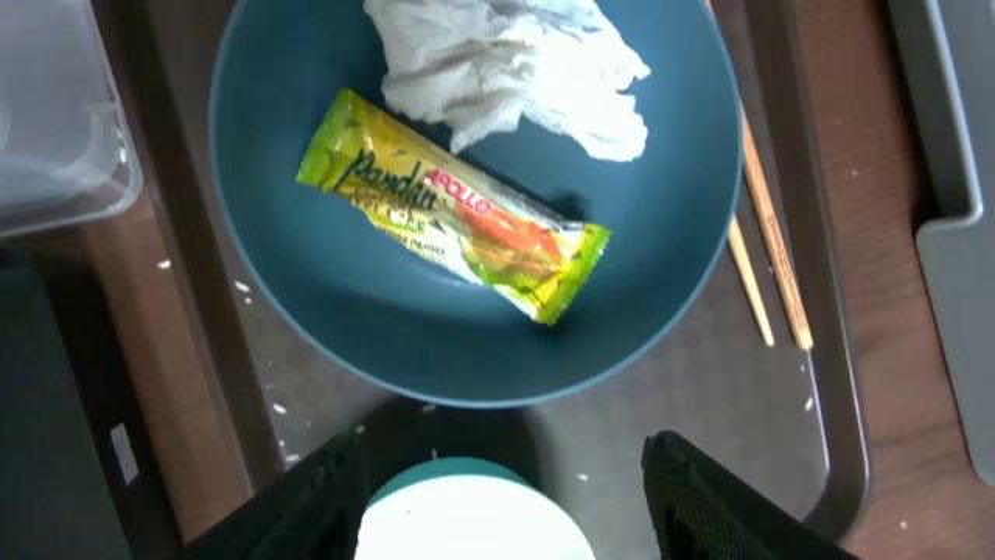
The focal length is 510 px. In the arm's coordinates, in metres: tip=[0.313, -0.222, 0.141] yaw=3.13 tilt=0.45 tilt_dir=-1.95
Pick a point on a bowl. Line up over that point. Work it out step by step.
Bowl: at (423, 332)
Where the gripper would land: (449, 348)
Error right in the picture ≈ -0.011 m
Error up in the picture ≈ 0.006 m
Picture right, in the arm's axes = (cos(yaw), sin(yaw)) = (cos(3.13), sin(3.13)) = (-1.000, 0.012)
Picture up, in the arm's axes = (-sin(yaw), cos(yaw)) = (-0.012, -1.000)
Move = error right × picture right + error up × picture up = -0.011 × (-1.000, 0.012) + 0.006 × (-0.012, -1.000) = (0.011, -0.006) m
Goal = tip + move = (0.313, -0.222) + (0.011, -0.006) = (0.324, -0.228) m
Length of the move = √(0.011² + (-0.006)²) = 0.013 m
Lined up already (within 0.02 m)? 0.013 < 0.02, so yes
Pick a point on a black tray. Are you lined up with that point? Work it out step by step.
Black tray: at (762, 402)
Where the gripper would land: (449, 348)
Error right in the picture ≈ 0.166 m
Error up in the picture ≈ -0.035 m
Picture right, in the arm's axes = (cos(yaw), sin(yaw)) = (cos(3.13), sin(3.13)) = (-1.000, 0.012)
Picture up, in the arm's axes = (-sin(yaw), cos(yaw)) = (-0.012, -1.000)
Move = error right × picture right + error up × picture up = 0.166 × (-1.000, 0.012) + (-0.035) × (-0.012, -1.000) = (-0.166, 0.037) m
Goal = tip + move = (0.313, -0.222) + (-0.166, 0.037) = (0.147, -0.185) m
Length of the move = √((-0.166)² + 0.037²) = 0.170 m
Lined up (within 0.02 m)? 0.170 ≥ 0.02, so no
